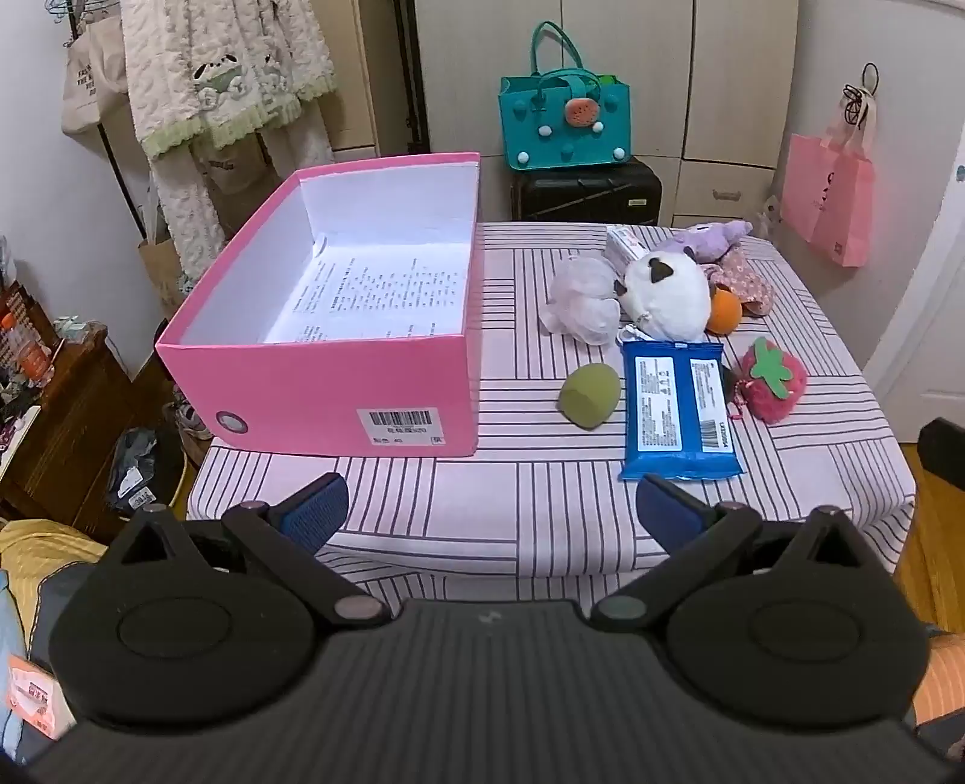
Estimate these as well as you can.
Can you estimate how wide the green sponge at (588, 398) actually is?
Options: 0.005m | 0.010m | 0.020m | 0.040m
0.040m
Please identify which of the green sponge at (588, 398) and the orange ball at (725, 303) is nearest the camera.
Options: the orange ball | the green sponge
the green sponge
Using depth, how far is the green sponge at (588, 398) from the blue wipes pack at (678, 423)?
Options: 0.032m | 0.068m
0.068m
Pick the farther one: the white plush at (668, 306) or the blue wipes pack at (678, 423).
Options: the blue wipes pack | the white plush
the white plush
